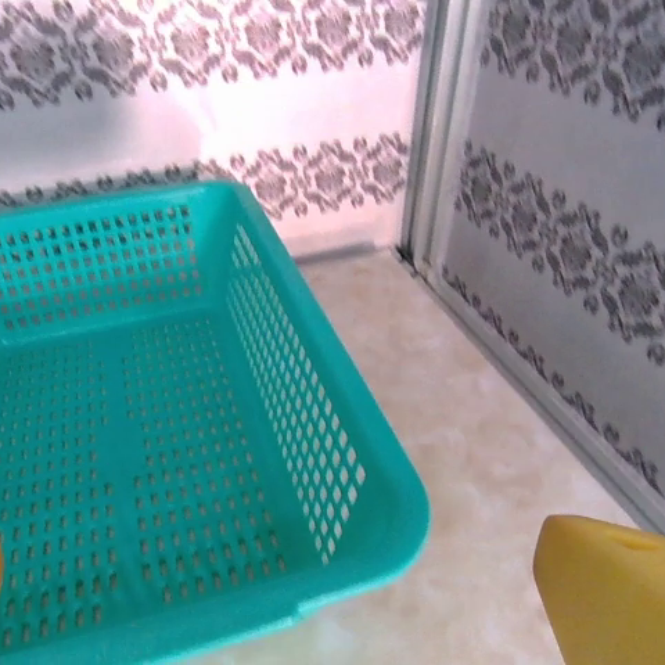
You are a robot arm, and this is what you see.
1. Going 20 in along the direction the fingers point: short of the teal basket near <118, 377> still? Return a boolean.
False
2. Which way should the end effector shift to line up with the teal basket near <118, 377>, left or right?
Left.
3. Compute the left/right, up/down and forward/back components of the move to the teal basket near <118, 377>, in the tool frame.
Left 4.4 in; down 5.3 in; forward 11.5 in.
